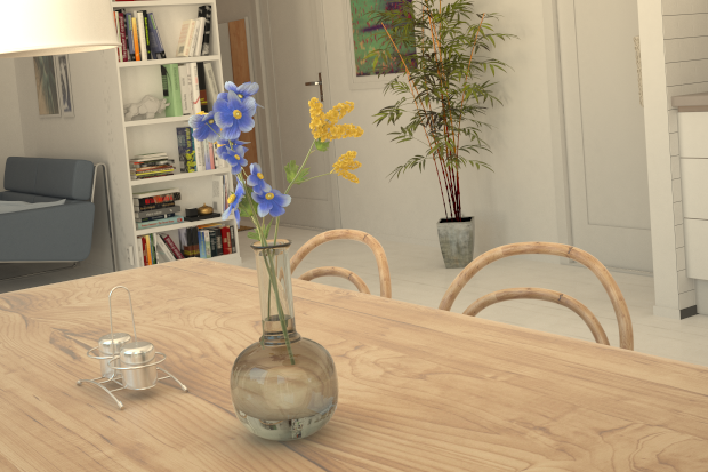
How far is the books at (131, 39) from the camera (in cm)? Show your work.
Edge pixels: (128, 13), (133, 60)
True size ≈ 28.9 cm
Size in pixels = √((133 - 128)² + (60 - 13)²) = 47 px
Focal length ≈ 1010 px
Distance from the camera = focal length · true size / size in pixels = 1010 · 28.9 / 47 = 621.0 cm
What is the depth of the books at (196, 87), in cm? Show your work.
Edge pixels: (192, 62), (198, 112)
True size ≈ 31.4 cm
Size in pixels = √((198 - 192)² + (112 - 62)²) = 50 px
Distance from the camera = focal length · true size / size in pixels = 1010 · 31.4 / 50 = 634.3 cm
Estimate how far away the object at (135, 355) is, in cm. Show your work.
Edge pixels: (120, 285), (184, 392)
True size ≈ 16.2 cm
Size in pixels = √((184 - 120)² + (392 - 285)²) = 125 px
Distance from the camera = focal length · true size / size in pixels = 1010 · 16.2 / 125 = 130.9 cm
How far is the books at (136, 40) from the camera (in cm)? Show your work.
Edge pixels: (136, 15), (138, 60)
True size ≈ 27.3 cm
Size in pixels = √((138 - 136)² + (60 - 15)²) = 45 px
Distance from the camera = focal length · true size / size in pixels = 1010 · 27.3 / 45 = 612.7 cm
